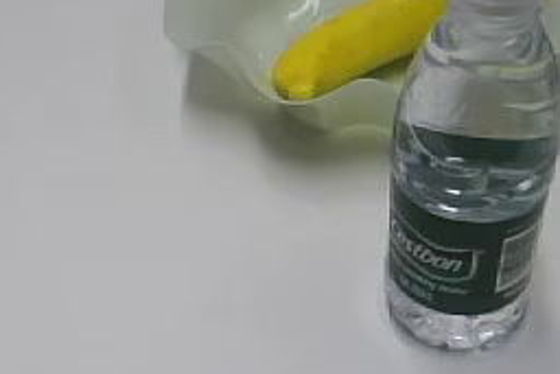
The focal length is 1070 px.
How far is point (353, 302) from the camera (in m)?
0.458
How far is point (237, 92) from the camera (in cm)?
56.1
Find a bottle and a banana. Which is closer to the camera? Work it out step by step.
Bottle: pixel (480, 103), depth ≈ 35.0 cm
Banana: pixel (388, 27), depth ≈ 53.9 cm
Comparison: 35.0 < 53.9
Closer: bottle
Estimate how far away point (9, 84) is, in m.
0.577
